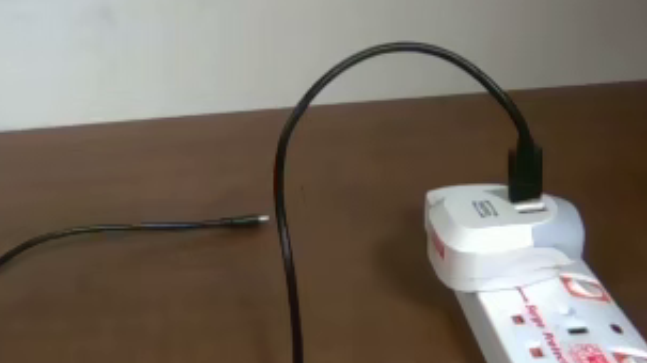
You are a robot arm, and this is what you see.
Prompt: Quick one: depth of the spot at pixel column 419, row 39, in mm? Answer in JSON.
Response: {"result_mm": 613}

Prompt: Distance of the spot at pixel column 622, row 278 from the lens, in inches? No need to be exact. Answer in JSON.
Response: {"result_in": 16}

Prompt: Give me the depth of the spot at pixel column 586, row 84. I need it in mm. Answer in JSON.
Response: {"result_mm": 658}

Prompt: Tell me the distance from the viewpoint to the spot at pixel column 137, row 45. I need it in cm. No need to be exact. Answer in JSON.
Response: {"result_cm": 58}

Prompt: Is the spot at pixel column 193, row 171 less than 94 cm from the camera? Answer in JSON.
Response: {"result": true}

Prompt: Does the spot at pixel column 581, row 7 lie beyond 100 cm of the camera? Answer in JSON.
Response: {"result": false}

